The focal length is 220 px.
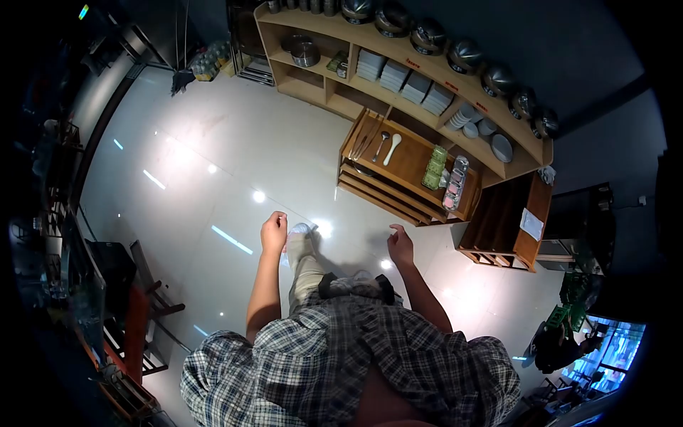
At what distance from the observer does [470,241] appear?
1497 millimetres

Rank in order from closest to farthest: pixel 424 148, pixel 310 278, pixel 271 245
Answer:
pixel 271 245 < pixel 310 278 < pixel 424 148

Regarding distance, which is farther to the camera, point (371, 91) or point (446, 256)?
point (446, 256)

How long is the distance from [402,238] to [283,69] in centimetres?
150.5

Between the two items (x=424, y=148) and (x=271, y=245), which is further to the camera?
(x=424, y=148)

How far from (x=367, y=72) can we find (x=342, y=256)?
1.270 m

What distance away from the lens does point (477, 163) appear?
1.328m

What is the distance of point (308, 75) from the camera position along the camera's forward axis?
4.571ft

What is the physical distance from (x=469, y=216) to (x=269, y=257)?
2.897 ft

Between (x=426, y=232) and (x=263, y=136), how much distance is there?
58.50 inches

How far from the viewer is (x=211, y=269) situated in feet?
6.953

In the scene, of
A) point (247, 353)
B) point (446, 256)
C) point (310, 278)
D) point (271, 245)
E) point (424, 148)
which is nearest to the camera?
point (247, 353)

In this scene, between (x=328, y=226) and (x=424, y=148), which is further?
(x=328, y=226)

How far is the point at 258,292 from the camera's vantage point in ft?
1.463

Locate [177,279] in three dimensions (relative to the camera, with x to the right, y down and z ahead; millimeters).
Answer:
(-1443, 651, 1452)

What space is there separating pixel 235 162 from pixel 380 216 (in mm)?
1270

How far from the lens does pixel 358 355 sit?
0.200 meters

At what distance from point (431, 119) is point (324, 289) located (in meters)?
1.149

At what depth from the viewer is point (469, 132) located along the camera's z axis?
113.8 cm

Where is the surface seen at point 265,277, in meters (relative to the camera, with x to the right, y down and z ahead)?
(-0.178, 0.168, 0.472)

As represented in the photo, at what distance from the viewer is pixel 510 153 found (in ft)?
3.721

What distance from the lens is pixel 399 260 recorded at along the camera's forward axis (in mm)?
556

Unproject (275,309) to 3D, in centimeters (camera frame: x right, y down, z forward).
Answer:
(-15.1, 24.0, 44.9)
